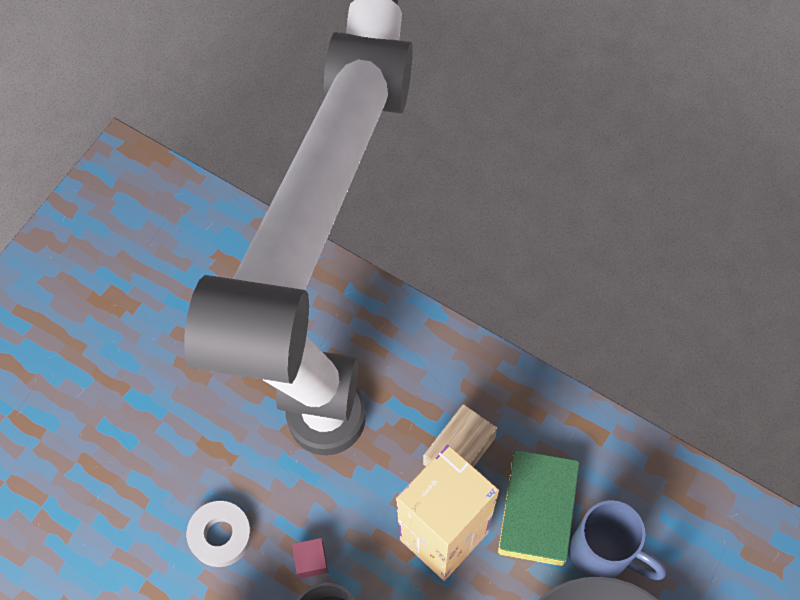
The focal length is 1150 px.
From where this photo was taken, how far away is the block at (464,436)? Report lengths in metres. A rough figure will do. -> 1.3
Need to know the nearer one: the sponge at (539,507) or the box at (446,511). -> box
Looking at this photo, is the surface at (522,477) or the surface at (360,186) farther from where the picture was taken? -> surface at (360,186)
